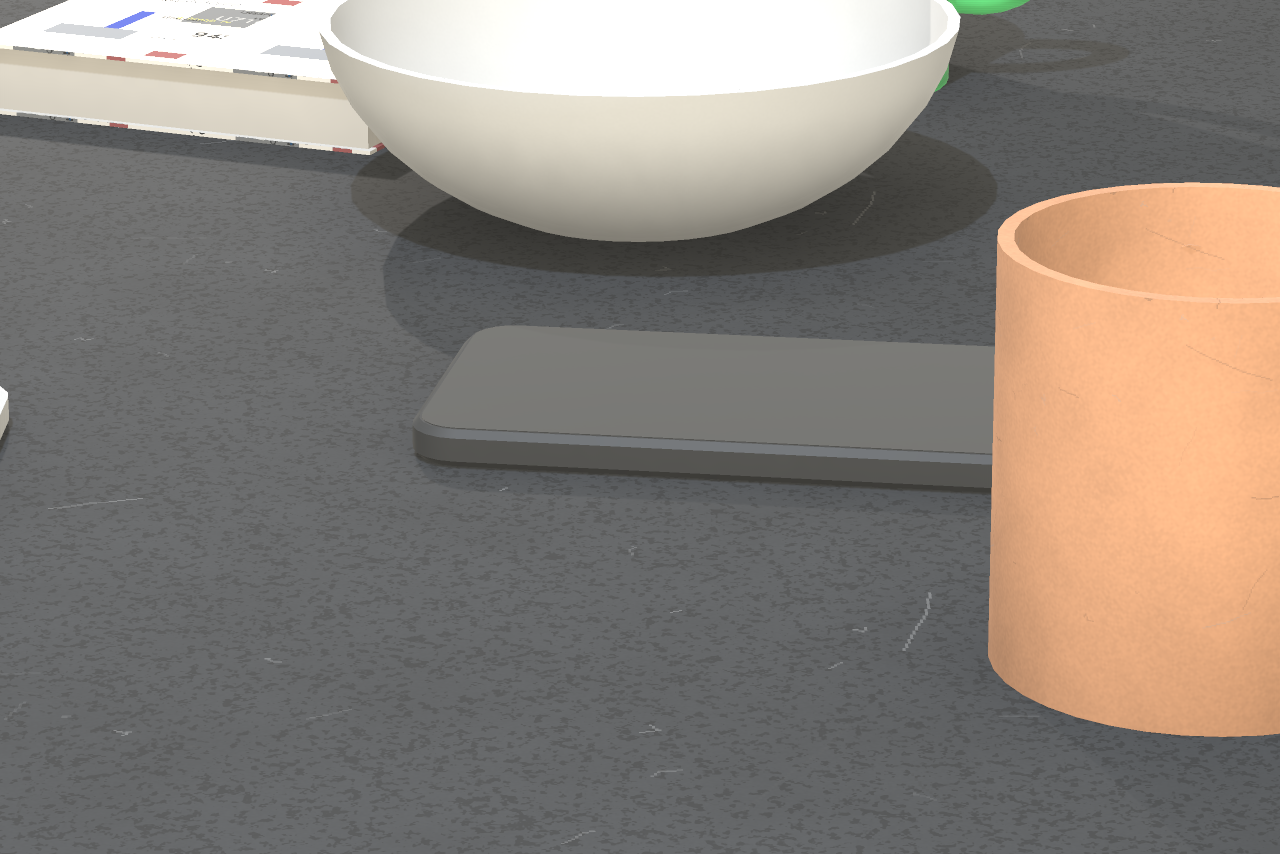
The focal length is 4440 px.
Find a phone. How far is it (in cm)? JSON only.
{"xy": [715, 408], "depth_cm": 92.6}
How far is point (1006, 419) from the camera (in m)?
0.79
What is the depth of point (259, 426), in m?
0.94
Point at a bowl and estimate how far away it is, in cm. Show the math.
Pixel: (646, 138)
Edge pixels: (363, 121), (913, 121)
Size in pixels = 913 − 363 = 550 px
Physical size ≈ 13.2 cm
Distance from the camera = focal length × physical size / size in pixels = 4440 × 13.2 / 550 = 106.6 cm
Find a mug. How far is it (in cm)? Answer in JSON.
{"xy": [1140, 457], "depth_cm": 76.4}
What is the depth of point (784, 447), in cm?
90.3
